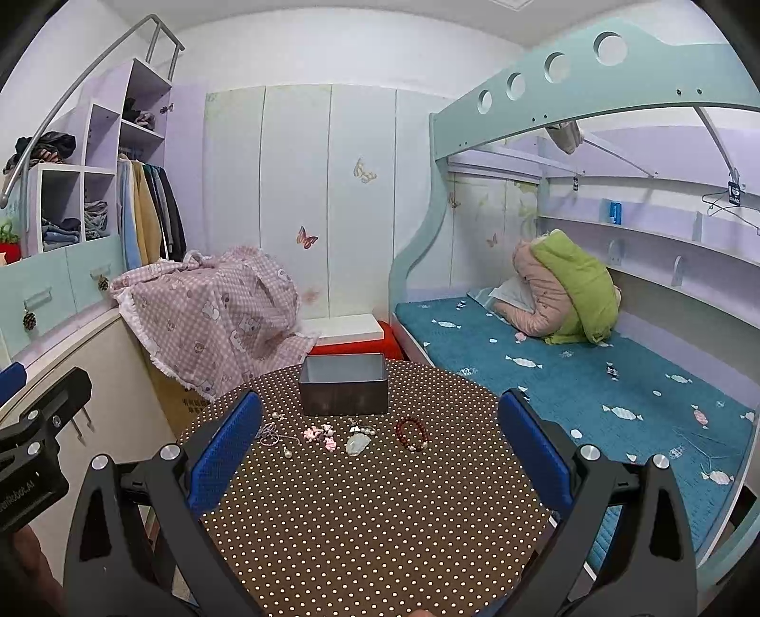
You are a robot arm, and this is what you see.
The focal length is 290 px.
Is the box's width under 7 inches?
Yes

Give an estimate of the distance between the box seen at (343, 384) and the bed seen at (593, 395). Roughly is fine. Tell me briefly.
roughly 38 inches

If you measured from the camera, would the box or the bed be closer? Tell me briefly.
The box, I think.

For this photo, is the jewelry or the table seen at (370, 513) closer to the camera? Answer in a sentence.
Pretty sure it's the table.

